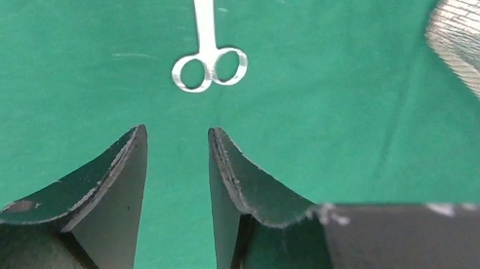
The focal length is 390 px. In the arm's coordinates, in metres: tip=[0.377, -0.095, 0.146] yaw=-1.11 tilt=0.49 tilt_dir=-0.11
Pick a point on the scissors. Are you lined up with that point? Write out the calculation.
Scissors: pixel (210, 54)
Where the gripper would land: (135, 30)
Gap right in the image ≈ 0.054 m
Gap up in the image ≈ -0.022 m
Image right, in the arm's axes = (cos(yaw), sin(yaw)) = (cos(-1.11), sin(-1.11)) = (0.445, -0.896)
Image up, in the arm's axes = (-sin(yaw), cos(yaw)) = (0.896, 0.445)
Move = gap right × image right + gap up × image up = 0.054 × (0.445, -0.896) + (-0.022) × (0.896, 0.445) = (0.004, -0.058) m
Goal = tip + move = (0.377, -0.095) + (0.004, -0.058) = (0.381, -0.153) m
Distance to move = √(0.004² + (-0.058)²) = 0.058 m
Lined up (within 0.02 m)? 0.058 ≥ 0.02, so no
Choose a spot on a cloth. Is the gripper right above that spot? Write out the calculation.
Cloth: pixel (39, 12)
Where the gripper would land: (135, 30)
Gap right in the image ≈ -0.059 m
Gap up in the image ≈ 0.018 m
Image right, in the arm's axes = (cos(yaw), sin(yaw)) = (cos(-1.11), sin(-1.11)) = (0.445, -0.896)
Image up, in the arm's axes = (-sin(yaw), cos(yaw)) = (0.896, 0.445)
Move = gap right × image right + gap up × image up = -0.059 × (0.445, -0.896) + 0.018 × (0.896, 0.445) = (-0.010, 0.061) m
Goal = tip + move = (0.377, -0.095) + (-0.010, 0.061) = (0.367, -0.034) m
Distance to move = √((-0.010)² + 0.061²) = 0.062 m
Lined up (within 0.02 m)? 0.062 ≥ 0.02, so no
